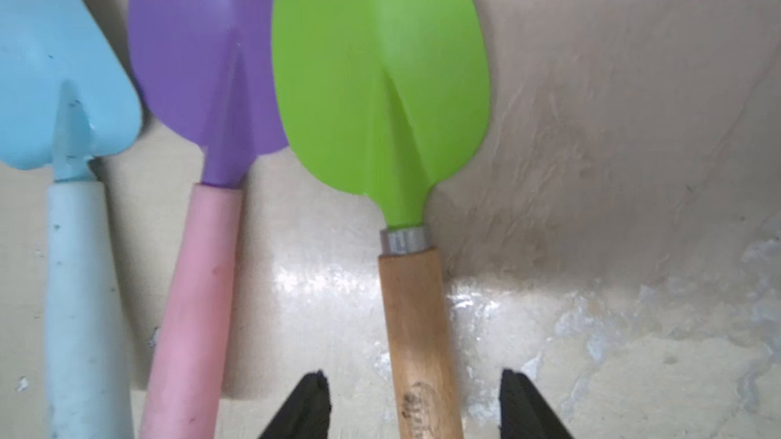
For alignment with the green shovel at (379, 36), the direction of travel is left.
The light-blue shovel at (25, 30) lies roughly 19.0 centimetres from the fingertips.
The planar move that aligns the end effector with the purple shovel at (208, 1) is 7.4 centimetres to the left and 7.9 centimetres up.
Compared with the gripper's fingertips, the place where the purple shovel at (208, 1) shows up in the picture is higher.
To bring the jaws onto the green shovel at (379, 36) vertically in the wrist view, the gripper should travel 7.0 centimetres up.
